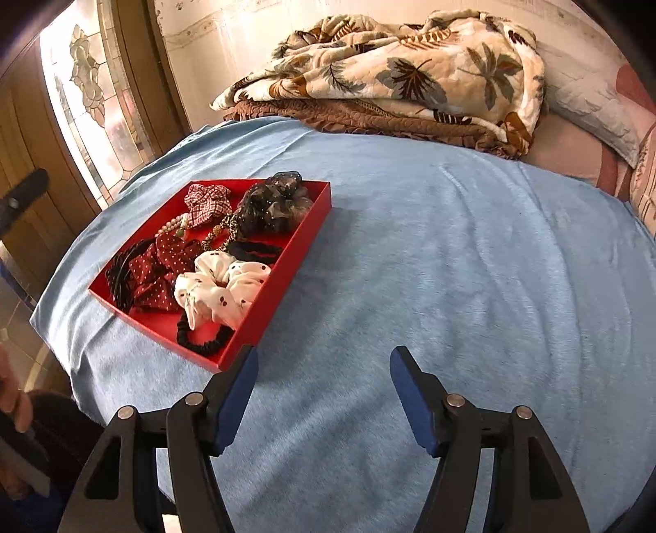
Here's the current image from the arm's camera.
- Of the spot at pixel (218, 107) and the spot at pixel (459, 353), which lies nearer to the camera? Answer in JSON.
- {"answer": "spot at pixel (459, 353)"}
- What's the distance to the spot at pixel (525, 376) from the camera position (cm)? Answer in JSON.
- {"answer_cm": 13.8}
- Where along the depth axis is the spot at pixel (310, 304), counting from the camera (cm)? Answer in JSON.
- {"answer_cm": 21.1}
